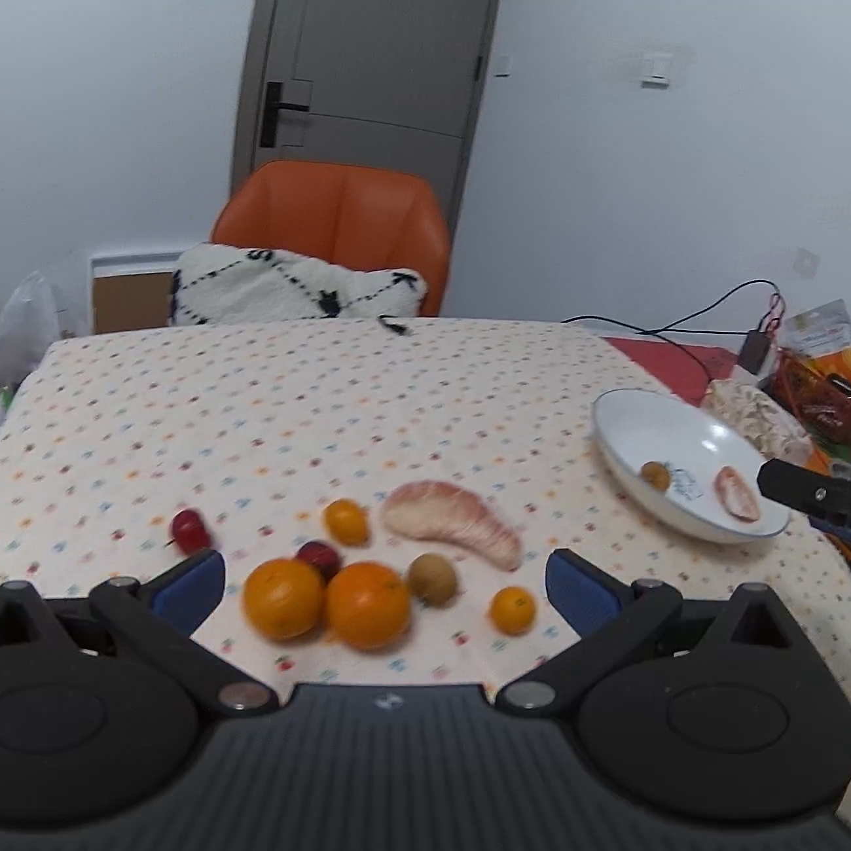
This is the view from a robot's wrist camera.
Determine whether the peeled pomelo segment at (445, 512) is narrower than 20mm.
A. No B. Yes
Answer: A
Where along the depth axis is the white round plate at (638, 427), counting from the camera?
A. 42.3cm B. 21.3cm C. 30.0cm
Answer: A
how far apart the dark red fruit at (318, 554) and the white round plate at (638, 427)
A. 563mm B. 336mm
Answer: B
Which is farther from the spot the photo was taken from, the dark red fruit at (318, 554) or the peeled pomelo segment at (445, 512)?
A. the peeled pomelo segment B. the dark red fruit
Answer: A
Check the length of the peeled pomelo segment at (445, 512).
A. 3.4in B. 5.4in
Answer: A
